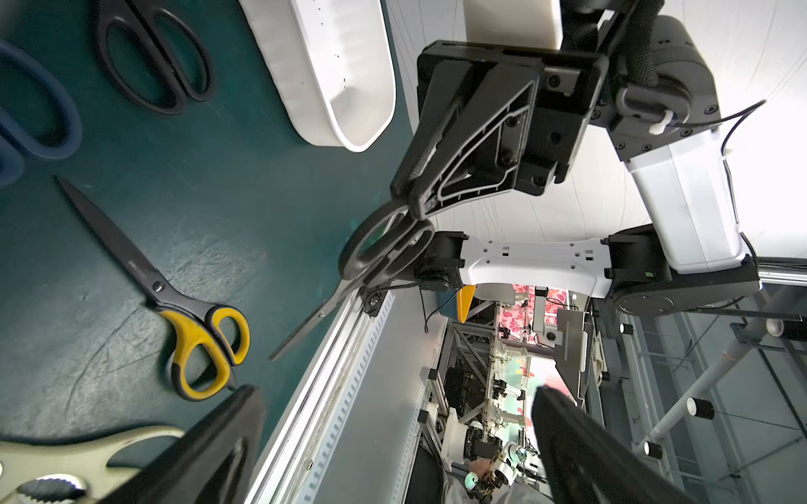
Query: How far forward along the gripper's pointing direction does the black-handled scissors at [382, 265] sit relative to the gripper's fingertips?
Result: 6.7 centimeters more.
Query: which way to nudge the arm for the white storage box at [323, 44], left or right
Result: Left.
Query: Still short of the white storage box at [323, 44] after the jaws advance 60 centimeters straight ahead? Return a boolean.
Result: False
